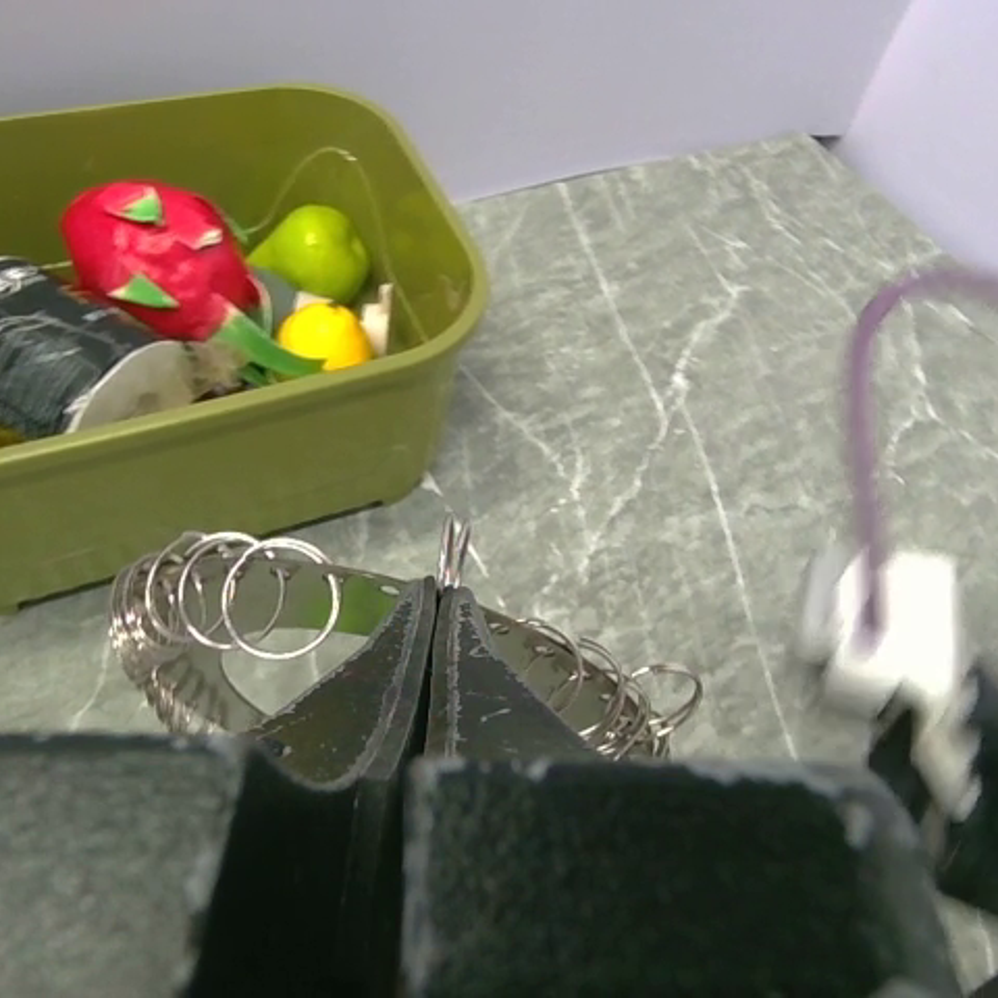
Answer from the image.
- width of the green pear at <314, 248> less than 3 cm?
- Nope
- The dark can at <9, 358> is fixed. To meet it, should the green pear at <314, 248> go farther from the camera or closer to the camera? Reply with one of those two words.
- Closer
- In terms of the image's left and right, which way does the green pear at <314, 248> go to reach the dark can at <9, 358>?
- Left
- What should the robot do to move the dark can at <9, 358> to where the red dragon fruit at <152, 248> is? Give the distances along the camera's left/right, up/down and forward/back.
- Right: 4.5 cm, up: 7.5 cm, forward: 6.6 cm
